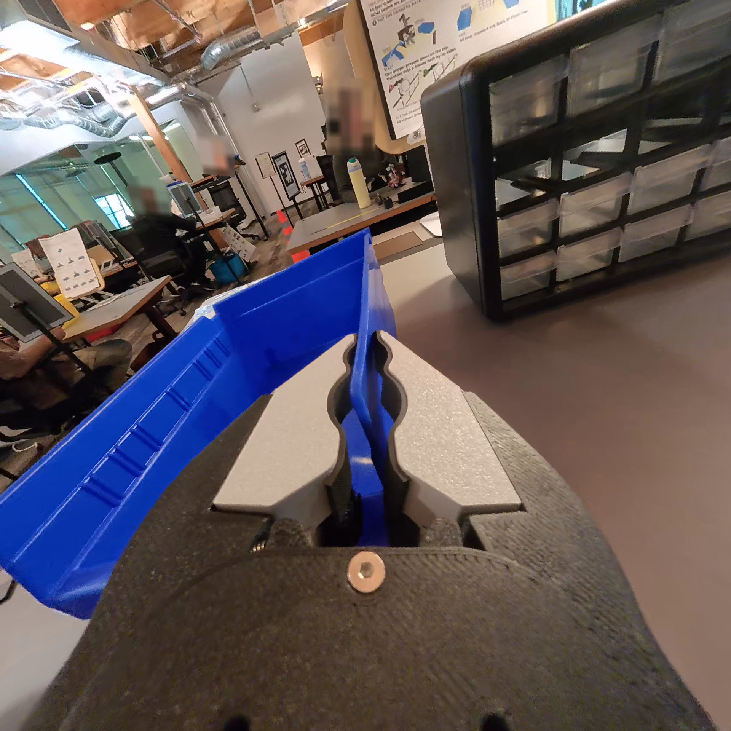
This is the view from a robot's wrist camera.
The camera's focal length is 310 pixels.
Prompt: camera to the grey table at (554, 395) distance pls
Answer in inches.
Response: Estimated at 9.5in.

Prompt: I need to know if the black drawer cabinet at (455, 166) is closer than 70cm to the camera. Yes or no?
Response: Yes.

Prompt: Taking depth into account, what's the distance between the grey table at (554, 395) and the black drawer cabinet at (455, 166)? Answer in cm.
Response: I get 22.0cm.

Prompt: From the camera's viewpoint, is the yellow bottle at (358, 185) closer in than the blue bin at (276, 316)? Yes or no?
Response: No.

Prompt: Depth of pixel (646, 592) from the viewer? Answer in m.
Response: I'd say 0.145m.

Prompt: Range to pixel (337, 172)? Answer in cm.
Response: Around 207.8cm.

